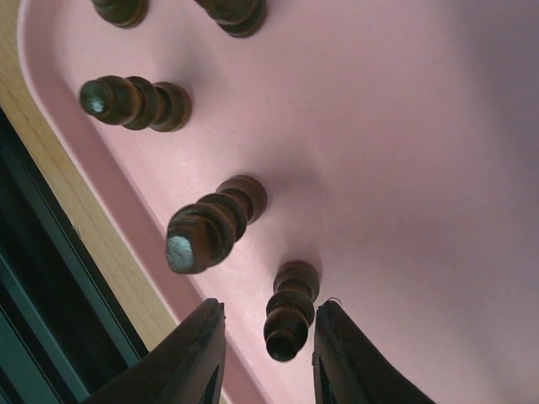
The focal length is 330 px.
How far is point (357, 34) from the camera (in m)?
0.103
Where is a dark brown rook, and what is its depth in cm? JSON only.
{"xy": [205, 229], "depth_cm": 7.3}
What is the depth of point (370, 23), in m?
0.102
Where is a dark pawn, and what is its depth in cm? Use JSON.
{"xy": [131, 103], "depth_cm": 8.5}
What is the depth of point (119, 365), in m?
0.152
